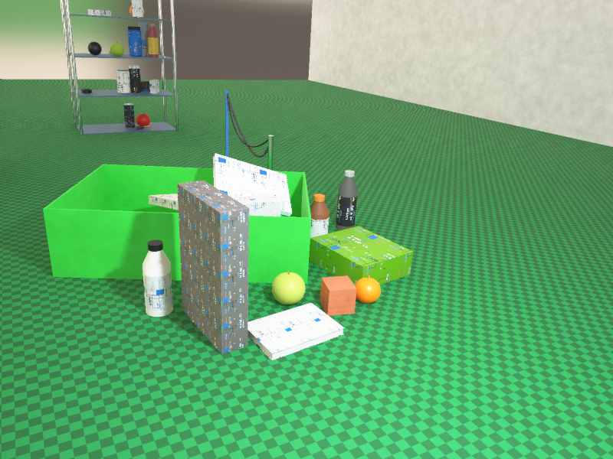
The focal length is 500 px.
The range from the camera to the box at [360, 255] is 1225 mm.
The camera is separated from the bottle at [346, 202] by 1518 mm.
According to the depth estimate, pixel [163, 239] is 1158 mm from the camera.
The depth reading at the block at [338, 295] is 1072 mm.
